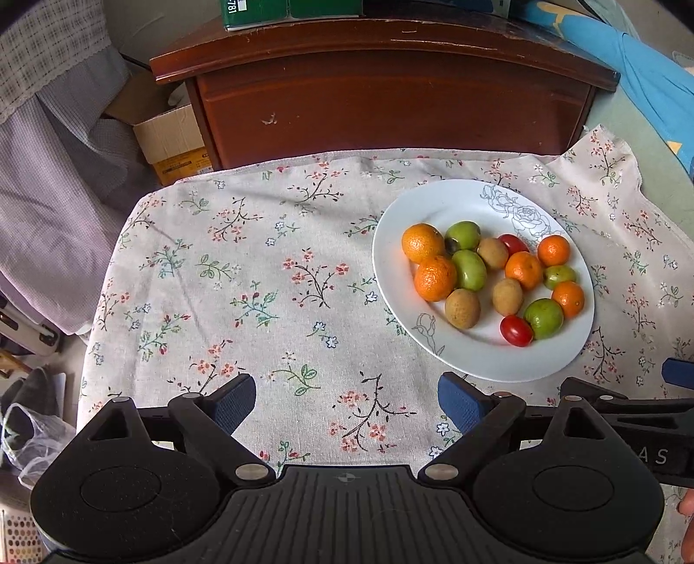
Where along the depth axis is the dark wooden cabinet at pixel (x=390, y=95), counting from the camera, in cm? Close to 26 cm.
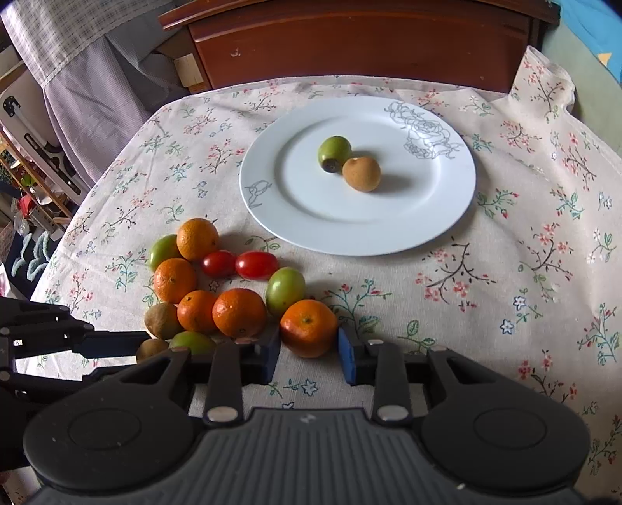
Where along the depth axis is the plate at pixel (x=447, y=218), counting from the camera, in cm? Close to 19 cm.
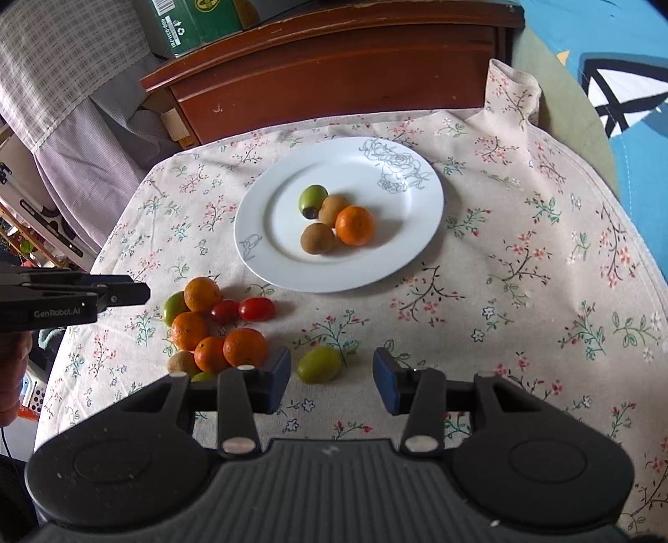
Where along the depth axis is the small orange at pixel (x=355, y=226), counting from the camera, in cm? Close to 25 cm.
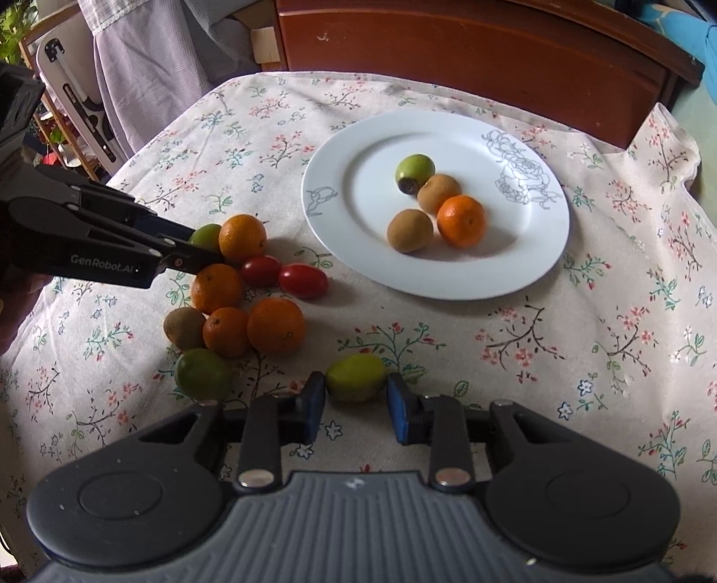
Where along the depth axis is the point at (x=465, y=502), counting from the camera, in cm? Close to 5 cm.
